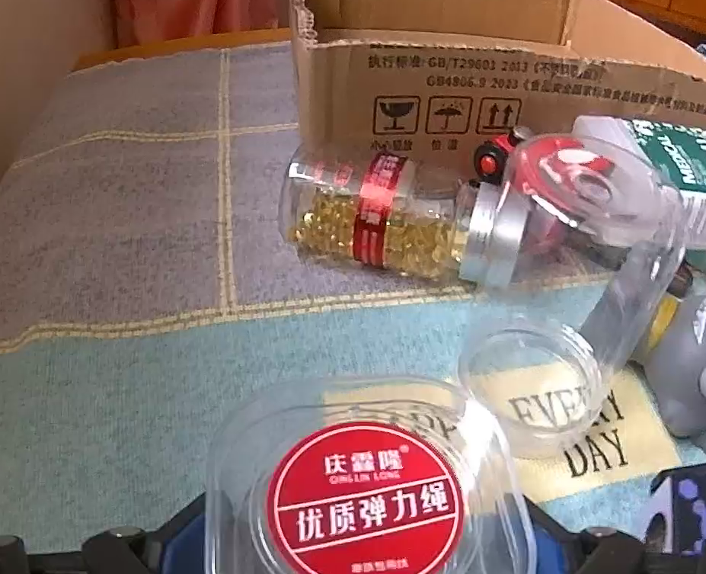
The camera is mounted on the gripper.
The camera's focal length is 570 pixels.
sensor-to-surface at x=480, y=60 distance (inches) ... 9.0
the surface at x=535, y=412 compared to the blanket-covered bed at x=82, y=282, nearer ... surface at x=535, y=412
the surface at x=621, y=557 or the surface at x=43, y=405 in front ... surface at x=621, y=557
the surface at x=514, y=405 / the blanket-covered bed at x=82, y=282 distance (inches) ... 7.0
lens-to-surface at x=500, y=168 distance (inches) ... 9.0
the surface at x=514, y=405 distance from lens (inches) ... 7.3
